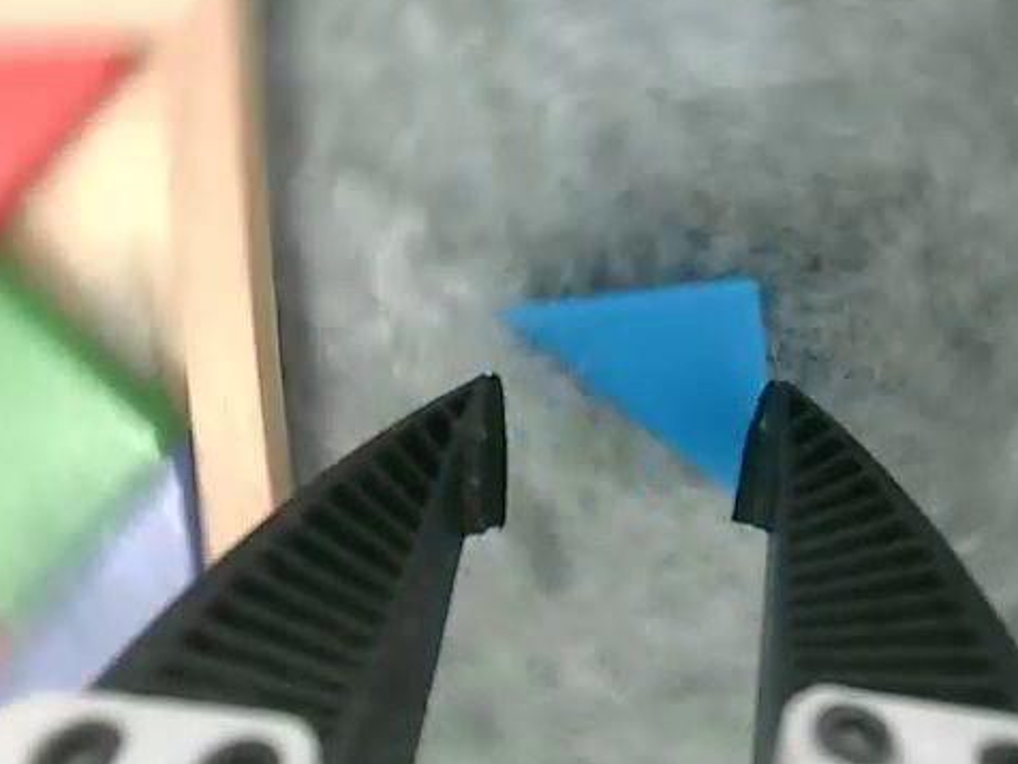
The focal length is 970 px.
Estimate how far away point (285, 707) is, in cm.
7.8
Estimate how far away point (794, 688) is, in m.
0.079
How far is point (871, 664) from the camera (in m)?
0.082
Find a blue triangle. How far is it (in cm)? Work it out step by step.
Pixel: (672, 354)
Edges: (617, 405), (705, 283)
Span in the image = sqrt((705 - 617)^2 + (405 - 283)^2) = 150 px
True span: about 2.0 cm
Distance from the camera = focal length * true span / span in the image = 970 * 2.0 / 150 = 12.9 cm
